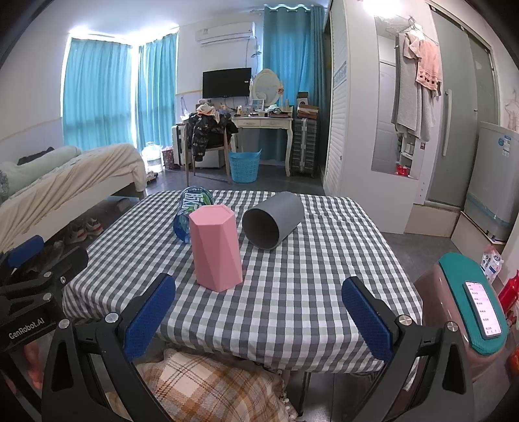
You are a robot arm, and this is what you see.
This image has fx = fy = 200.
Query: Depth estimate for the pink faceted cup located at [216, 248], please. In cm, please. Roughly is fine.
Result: From the lens, the pink faceted cup located at [216, 248] is about 21 cm away.
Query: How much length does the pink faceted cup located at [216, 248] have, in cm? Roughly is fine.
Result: The length of the pink faceted cup located at [216, 248] is about 11 cm.
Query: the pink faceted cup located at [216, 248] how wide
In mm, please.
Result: The pink faceted cup located at [216, 248] is approximately 56 mm in width.
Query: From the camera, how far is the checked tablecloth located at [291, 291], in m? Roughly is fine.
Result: The estimated depth of the checked tablecloth located at [291, 291] from the camera is 0.24 m.
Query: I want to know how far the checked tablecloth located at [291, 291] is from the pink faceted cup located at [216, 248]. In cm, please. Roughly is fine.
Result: The distance separating the checked tablecloth located at [291, 291] and the pink faceted cup located at [216, 248] is roughly 11 cm.
